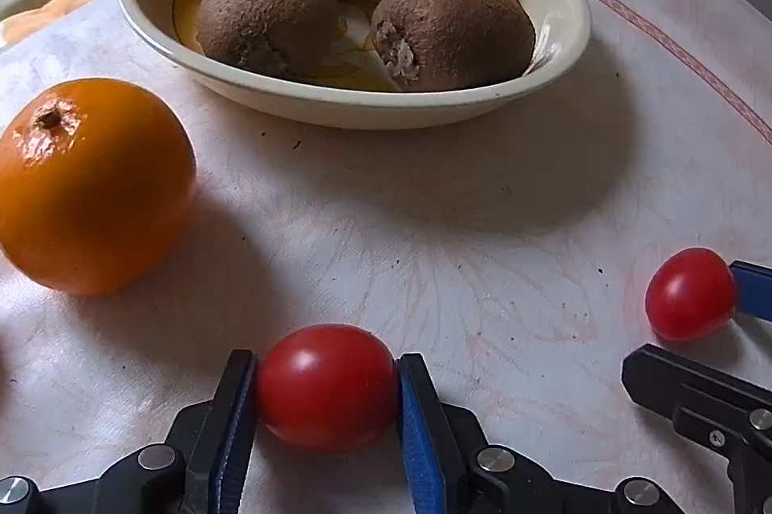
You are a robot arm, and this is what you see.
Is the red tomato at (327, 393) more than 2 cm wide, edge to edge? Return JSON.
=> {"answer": true}
